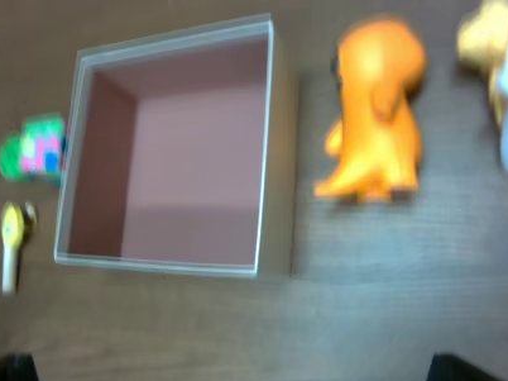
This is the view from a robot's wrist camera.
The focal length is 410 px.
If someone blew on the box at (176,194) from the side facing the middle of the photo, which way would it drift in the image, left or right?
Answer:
left
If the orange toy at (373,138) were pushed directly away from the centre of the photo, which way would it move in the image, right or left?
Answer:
right
